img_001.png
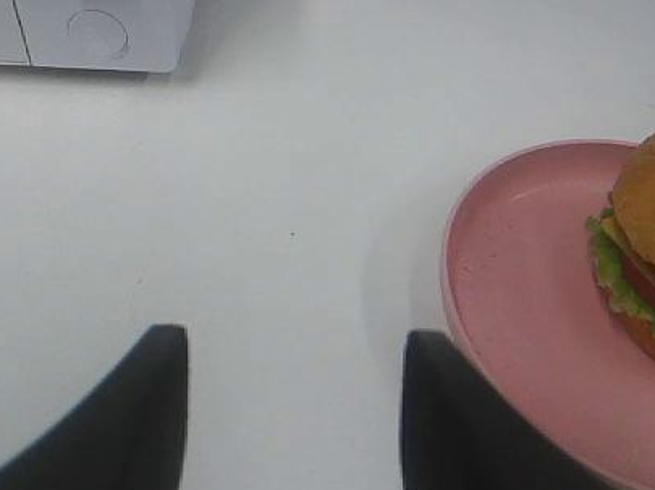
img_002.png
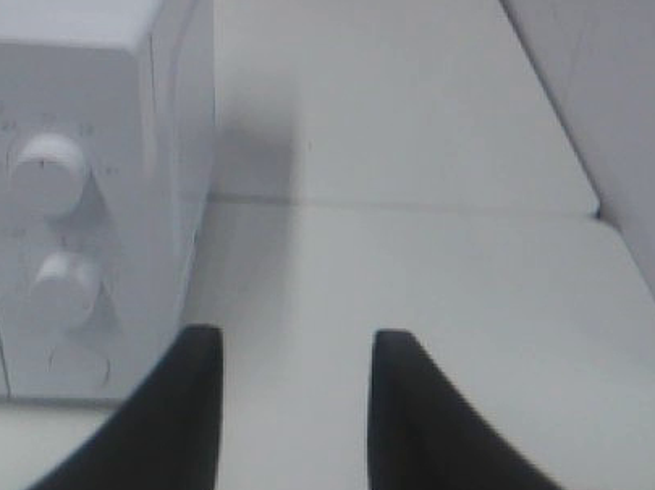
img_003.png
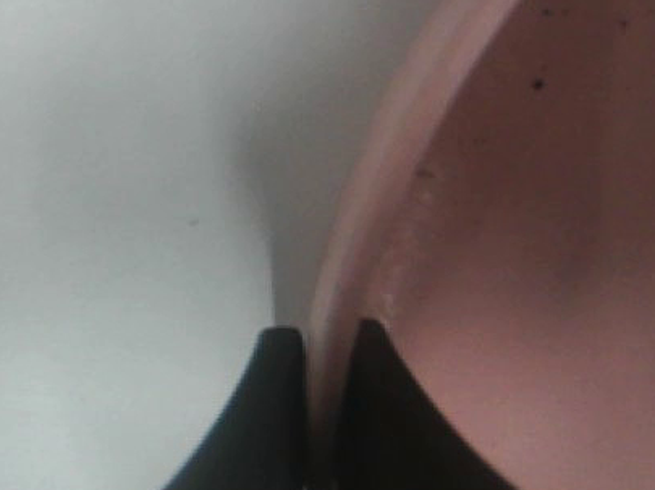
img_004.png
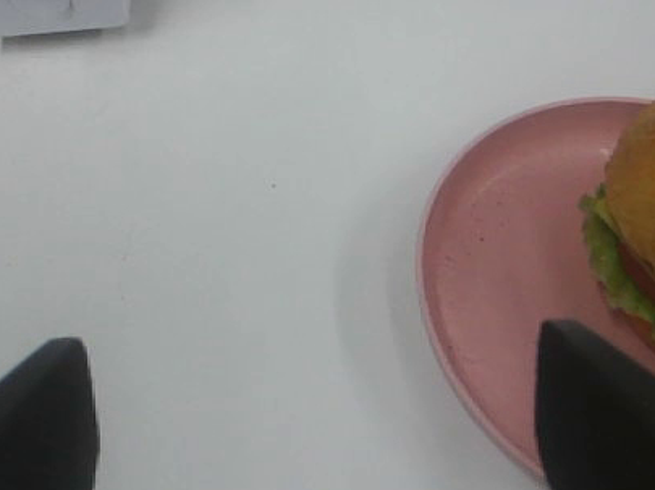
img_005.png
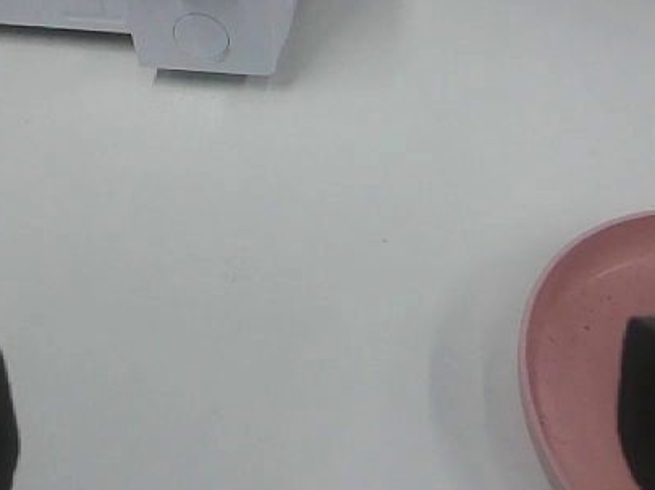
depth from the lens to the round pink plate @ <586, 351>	40.1 centimetres
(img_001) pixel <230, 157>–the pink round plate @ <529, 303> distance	19.4 centimetres
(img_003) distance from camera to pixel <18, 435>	14.1 centimetres
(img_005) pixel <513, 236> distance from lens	45.4 centimetres
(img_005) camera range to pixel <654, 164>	48.9 centimetres
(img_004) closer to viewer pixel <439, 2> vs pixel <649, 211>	pixel <649, 211>
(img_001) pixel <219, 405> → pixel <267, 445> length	3.1 centimetres
